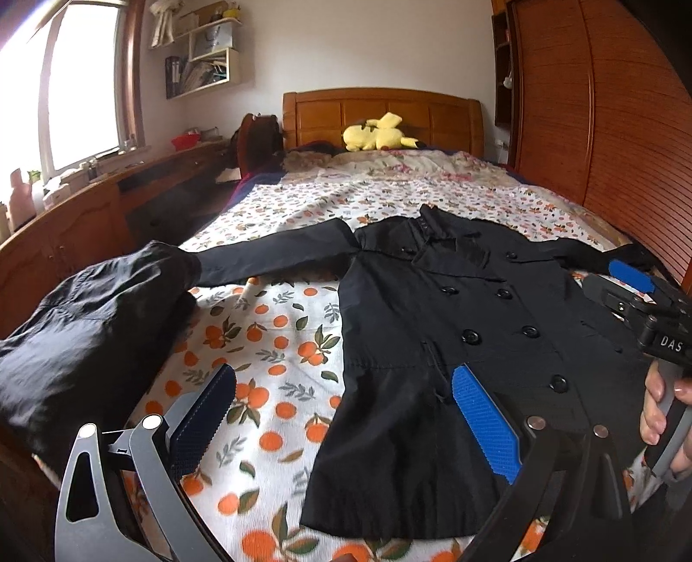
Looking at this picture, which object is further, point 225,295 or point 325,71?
point 325,71

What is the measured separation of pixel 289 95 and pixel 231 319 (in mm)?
1928

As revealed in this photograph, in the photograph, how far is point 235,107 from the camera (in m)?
1.615

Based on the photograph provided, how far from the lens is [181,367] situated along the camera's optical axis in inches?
10.57

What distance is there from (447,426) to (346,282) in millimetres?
257

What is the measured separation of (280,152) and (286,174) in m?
0.430

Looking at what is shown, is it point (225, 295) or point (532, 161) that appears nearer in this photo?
point (225, 295)

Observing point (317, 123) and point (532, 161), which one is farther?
point (317, 123)

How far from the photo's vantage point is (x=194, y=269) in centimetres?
36.4

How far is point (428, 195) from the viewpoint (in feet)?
2.853

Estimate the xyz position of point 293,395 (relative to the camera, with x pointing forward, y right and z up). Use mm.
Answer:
(256, -53, -108)

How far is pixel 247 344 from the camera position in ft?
1.066

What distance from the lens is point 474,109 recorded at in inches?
59.52

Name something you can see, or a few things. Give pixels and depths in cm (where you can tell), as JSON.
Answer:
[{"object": "slatted wardrobe", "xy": [606, 121]}, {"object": "orange-print bedspread", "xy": [277, 333], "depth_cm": 34.4}, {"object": "yellow plush toy", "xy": [381, 136], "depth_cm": 150.5}, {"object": "black double-breasted coat", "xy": [467, 329], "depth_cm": 31.8}, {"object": "folded black garment", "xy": [91, 320]}]

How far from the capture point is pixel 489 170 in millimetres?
1317

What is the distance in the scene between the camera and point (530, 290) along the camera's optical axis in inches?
14.94

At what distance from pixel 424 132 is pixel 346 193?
1.245 metres

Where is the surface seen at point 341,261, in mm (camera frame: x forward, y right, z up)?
(453, -5, 50)
